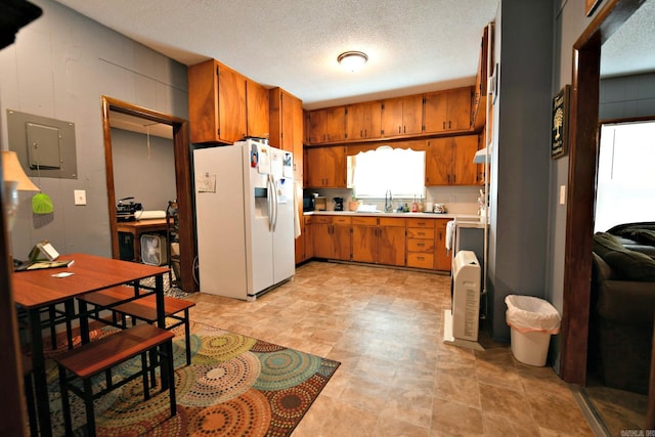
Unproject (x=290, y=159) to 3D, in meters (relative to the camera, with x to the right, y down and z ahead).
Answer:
(-0.49, -0.78, 3.89)

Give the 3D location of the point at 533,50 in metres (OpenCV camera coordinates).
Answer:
(1.51, -1.23, 2.16)

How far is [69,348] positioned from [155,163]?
464 centimetres

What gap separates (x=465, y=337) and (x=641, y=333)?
1.01 meters

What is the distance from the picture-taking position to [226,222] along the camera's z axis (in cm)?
336

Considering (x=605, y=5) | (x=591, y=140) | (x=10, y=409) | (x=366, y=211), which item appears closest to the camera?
(x=10, y=409)

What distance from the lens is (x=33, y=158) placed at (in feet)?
7.51

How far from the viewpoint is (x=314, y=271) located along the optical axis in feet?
15.0

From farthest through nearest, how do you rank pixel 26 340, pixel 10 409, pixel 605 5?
1. pixel 26 340
2. pixel 605 5
3. pixel 10 409

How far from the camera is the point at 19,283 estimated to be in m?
1.57

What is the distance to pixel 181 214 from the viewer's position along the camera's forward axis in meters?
3.62

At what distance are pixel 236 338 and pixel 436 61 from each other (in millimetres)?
3615

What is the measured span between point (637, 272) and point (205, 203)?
3.76m

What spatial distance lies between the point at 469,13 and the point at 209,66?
272 centimetres

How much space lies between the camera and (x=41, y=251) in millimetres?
2016

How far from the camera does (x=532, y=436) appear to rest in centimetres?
149

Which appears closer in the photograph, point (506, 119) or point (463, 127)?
point (506, 119)

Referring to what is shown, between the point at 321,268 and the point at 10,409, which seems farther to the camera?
the point at 321,268

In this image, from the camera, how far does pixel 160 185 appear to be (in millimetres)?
6184

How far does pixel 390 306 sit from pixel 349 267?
170 cm

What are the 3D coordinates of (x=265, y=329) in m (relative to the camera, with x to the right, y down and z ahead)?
(-0.56, 1.00, 2.66)

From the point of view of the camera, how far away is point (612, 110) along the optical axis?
3.73m
